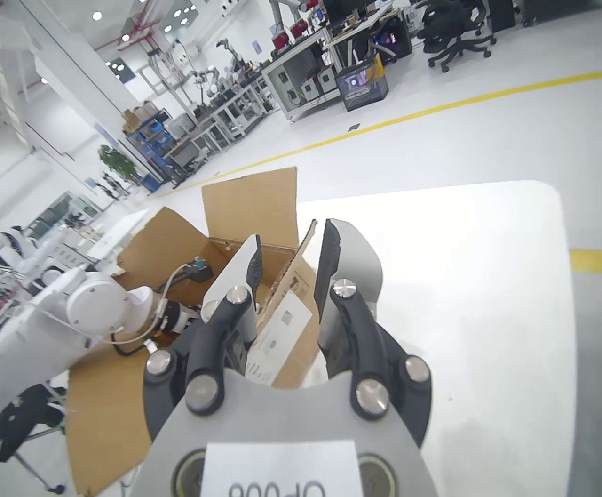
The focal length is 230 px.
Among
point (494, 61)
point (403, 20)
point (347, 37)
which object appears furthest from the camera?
point (403, 20)

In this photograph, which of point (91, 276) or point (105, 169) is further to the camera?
point (105, 169)

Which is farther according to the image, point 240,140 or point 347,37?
point 240,140

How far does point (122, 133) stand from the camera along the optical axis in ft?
16.847

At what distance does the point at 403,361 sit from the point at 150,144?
6451mm

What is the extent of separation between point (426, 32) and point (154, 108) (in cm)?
572.8

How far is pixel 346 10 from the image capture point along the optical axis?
2390mm

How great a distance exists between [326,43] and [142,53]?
18.022 ft

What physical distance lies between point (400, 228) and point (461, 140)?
1432 mm

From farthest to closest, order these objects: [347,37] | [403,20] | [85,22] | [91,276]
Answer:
[85,22], [403,20], [347,37], [91,276]

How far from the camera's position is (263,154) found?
129.88 inches

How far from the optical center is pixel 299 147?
274.3 centimetres

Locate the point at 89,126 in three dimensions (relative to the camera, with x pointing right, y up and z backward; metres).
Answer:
(-4.883, 2.839, -5.201)

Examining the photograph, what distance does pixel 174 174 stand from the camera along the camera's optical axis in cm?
501.6

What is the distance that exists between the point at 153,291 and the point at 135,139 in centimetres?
633.9

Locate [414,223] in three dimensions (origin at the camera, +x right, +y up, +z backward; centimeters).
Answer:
(24.7, 3.9, -44.1)

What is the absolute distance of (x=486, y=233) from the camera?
34.9 centimetres

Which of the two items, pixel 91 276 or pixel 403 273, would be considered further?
pixel 403 273

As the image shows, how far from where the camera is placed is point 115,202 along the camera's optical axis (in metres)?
5.683

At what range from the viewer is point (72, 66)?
4.375m

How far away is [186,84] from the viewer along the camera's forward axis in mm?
5115

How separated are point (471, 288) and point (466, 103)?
6.534 ft

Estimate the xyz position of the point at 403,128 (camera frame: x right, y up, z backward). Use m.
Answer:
(0.944, 0.956, -1.810)
